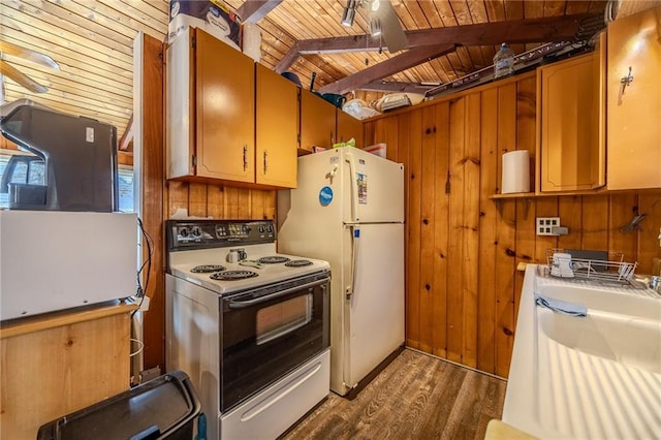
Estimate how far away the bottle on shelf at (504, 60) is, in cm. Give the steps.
Edge pixels: (503, 42), (503, 76)
Actual size: about 25.9 cm
Size in pixels = 76 - 42 = 34 px
Focal length: about 270 px
Depth = focal length * actual size / size in pixels = 270 * 25.9 / 34 = 205.7 cm
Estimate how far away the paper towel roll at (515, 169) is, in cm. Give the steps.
Edge pixels: (514, 150), (514, 193)
Actual size: about 29.9 cm
Size in pixels = 193 - 150 = 43 px
Depth = focal length * actual size / size in pixels = 270 * 29.9 / 43 = 187.7 cm
